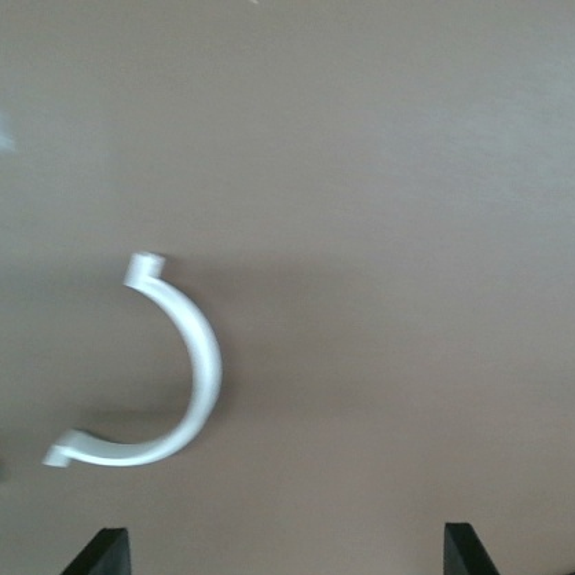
[request] Test item: indicate whether the white curved strip at (79,446) is located left or right of the gripper.
[reply] left
[request] Give me the range from the camera to the white curved strip at (79,446). Report lengths in cm.
[reply] 43.5 cm
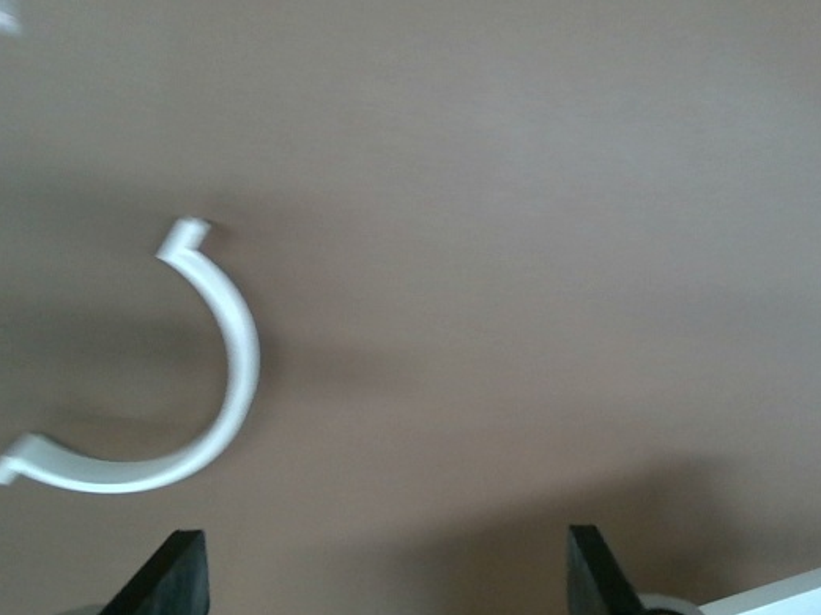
[request] Test item: indicate whether the white curved strip at (37,459) is located left or right of the gripper.
[reply] left
[request] Give me the range from the camera to the white curved strip at (37,459). Report lengths in cm.
[reply] 35.6 cm
